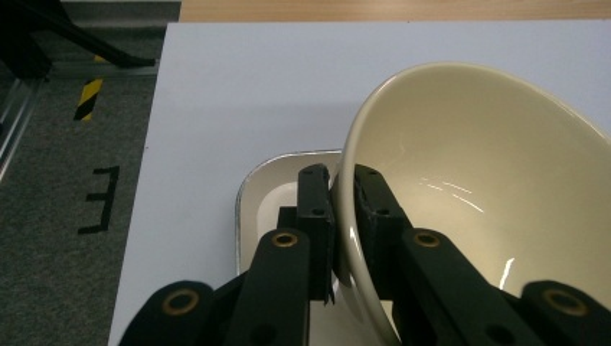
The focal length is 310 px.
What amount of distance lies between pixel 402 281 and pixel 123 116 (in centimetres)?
108.7

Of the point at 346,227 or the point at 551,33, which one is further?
the point at 551,33

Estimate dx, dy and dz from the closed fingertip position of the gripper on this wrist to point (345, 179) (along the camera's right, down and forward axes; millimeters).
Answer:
(1, -5, -24)

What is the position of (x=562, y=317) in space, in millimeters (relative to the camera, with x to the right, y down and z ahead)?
(43, 24, 52)

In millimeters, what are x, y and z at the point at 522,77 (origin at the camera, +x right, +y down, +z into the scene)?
(169, -74, 241)

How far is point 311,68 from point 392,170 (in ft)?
0.352

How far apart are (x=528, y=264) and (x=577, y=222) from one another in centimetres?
2.8

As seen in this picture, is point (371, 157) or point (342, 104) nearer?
point (371, 157)

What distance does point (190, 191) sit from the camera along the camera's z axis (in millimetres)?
167

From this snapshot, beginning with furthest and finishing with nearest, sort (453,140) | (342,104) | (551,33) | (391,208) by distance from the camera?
(551,33)
(342,104)
(453,140)
(391,208)

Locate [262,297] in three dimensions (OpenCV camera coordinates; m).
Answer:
(-0.007, 0.022, 0.055)

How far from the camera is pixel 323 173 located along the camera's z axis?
3.98 inches

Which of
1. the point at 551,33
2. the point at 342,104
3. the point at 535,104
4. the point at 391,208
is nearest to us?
the point at 391,208

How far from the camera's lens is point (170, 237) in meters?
0.153

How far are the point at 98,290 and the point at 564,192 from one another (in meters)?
0.853

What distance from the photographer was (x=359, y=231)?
8.5 centimetres

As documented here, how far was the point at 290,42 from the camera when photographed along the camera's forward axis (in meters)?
0.241

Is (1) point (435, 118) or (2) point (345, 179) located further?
(1) point (435, 118)

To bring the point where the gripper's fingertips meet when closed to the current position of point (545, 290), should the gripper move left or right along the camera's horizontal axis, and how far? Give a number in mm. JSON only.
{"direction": "right", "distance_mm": 34}

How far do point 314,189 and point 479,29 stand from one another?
10.57 inches

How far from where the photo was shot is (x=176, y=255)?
0.149 m

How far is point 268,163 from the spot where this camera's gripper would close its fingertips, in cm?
5.5

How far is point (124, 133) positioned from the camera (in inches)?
36.69

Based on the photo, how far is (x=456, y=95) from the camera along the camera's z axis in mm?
147

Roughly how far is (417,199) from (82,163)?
38.50 inches

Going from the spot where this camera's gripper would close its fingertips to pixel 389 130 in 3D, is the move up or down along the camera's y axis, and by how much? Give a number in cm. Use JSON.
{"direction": "up", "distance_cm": 2.6}

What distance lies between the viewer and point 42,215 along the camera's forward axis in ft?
2.573
